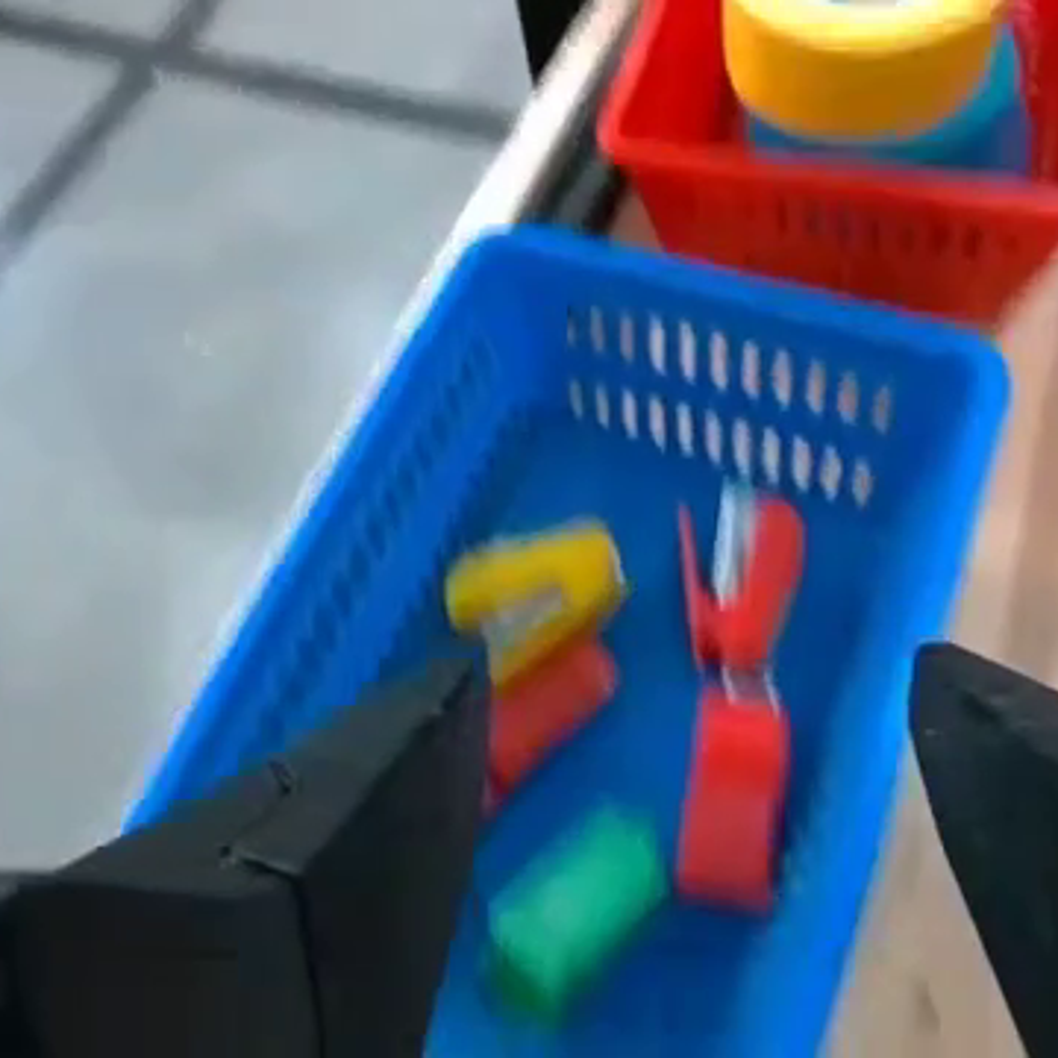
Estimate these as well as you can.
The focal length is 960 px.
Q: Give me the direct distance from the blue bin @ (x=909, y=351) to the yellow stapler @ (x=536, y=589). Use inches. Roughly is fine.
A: 3 inches
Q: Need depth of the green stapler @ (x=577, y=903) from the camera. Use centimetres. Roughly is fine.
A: 17 centimetres
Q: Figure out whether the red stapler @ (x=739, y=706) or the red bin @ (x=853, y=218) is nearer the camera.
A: The red stapler
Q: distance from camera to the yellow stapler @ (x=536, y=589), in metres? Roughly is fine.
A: 0.20 metres
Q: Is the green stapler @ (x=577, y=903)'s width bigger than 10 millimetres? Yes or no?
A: Yes
